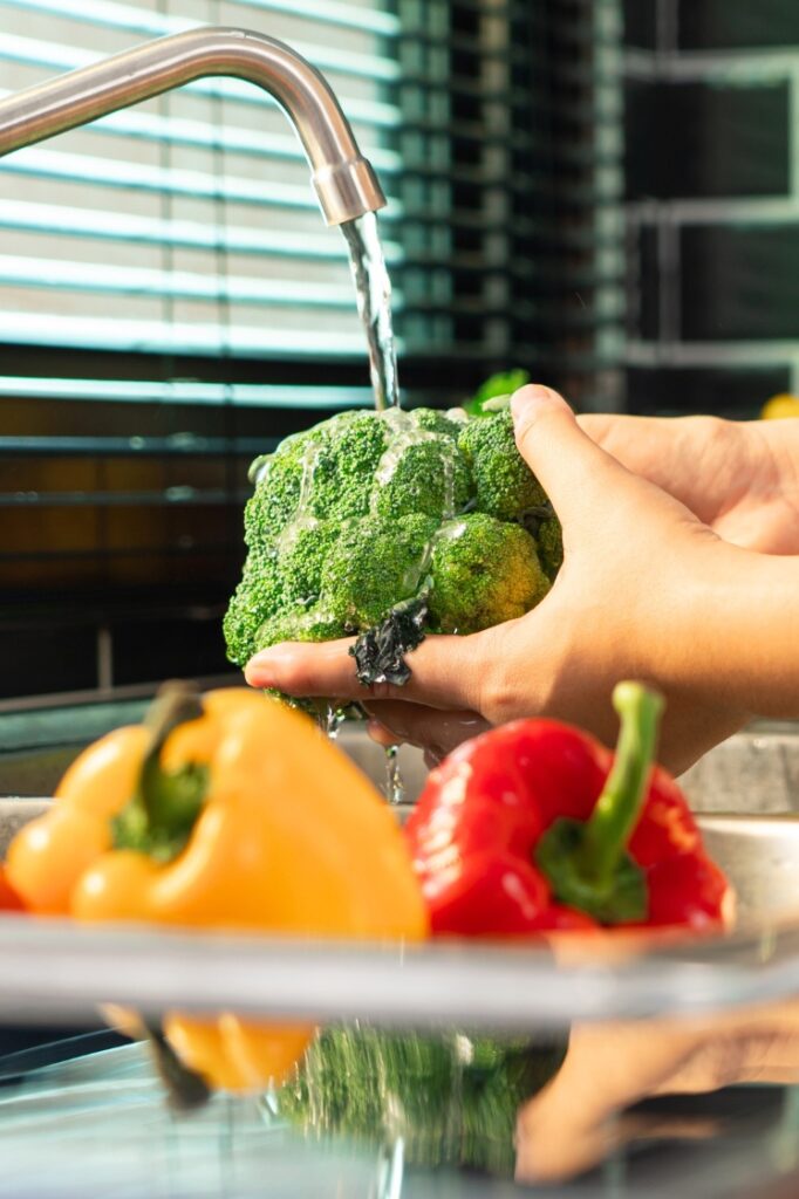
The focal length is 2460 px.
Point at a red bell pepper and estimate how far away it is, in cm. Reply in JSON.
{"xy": [561, 834], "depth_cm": 67.4}
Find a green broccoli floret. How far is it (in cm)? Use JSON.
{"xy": [390, 529], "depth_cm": 101.0}
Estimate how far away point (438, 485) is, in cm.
102.5
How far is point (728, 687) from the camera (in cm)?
92.0
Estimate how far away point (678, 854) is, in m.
0.69
